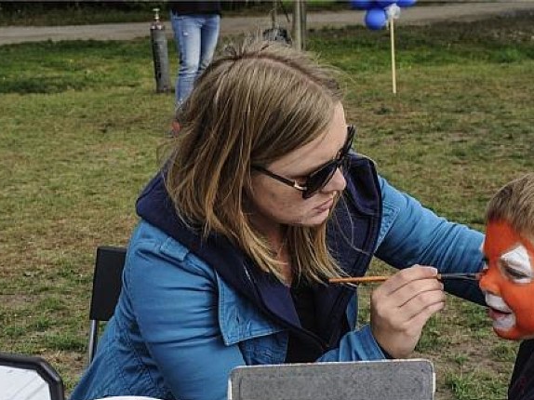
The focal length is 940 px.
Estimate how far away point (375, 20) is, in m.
10.58
